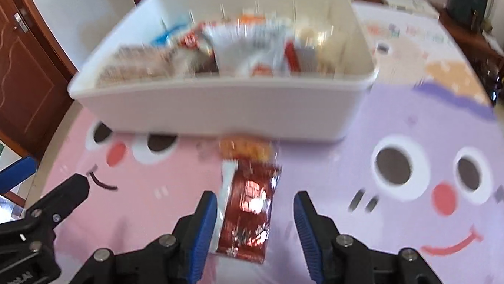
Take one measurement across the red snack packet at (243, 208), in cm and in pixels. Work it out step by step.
Actual size ≈ 3.2 cm
Edges: (226, 205), (270, 214)
Size in the image = √((270 - 226)² + (214 - 205)²) = 45 px
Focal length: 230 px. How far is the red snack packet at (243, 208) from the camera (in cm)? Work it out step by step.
Depth = focal length × actual size / size in the image = 230 × 3.2 / 45 = 16.4 cm
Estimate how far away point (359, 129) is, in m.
0.201
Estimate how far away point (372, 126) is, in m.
0.201
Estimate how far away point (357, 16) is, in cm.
16.4
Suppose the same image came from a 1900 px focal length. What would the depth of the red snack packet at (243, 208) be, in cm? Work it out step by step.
Depth = focal length × actual size / size in the image = 1900 × 3.2 / 45 = 135.1 cm
